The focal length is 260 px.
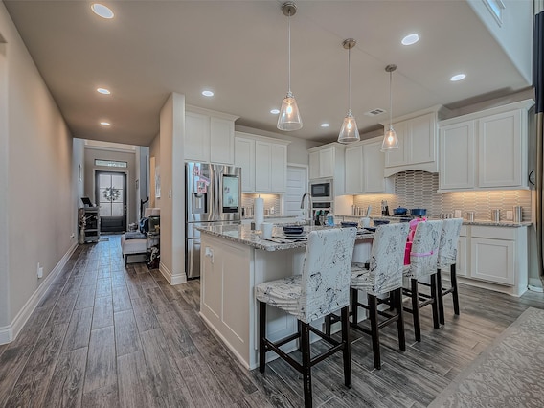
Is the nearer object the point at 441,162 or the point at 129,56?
the point at 129,56

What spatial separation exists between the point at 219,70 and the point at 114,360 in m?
3.02

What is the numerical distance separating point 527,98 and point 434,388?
4.13 m

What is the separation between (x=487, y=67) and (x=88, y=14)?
412 centimetres

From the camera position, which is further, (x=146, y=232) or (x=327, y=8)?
(x=146, y=232)

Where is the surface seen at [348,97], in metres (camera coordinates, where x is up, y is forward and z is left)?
(1.58, 3.86, -1.13)

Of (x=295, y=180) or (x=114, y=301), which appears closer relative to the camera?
(x=114, y=301)

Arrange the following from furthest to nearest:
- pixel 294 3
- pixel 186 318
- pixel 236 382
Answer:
pixel 186 318 > pixel 294 3 > pixel 236 382

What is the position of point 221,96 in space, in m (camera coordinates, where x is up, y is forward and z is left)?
(1.57, 3.83, 0.73)

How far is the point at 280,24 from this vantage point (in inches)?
89.6

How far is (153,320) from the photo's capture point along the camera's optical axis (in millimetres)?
2639

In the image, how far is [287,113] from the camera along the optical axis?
88.1 inches

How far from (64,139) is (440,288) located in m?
6.60

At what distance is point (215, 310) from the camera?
2401 mm

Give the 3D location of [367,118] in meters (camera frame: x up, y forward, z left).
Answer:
(1.60, 4.84, -1.78)

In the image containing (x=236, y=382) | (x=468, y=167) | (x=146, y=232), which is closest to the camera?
(x=236, y=382)

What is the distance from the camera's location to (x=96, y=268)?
464cm

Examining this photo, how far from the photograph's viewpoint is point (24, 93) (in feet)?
8.77

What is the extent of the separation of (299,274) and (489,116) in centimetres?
374

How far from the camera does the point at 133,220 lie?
1040cm

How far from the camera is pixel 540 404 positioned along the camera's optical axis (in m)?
1.54

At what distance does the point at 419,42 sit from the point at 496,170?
7.61 ft

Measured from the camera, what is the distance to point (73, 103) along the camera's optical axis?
14.1ft
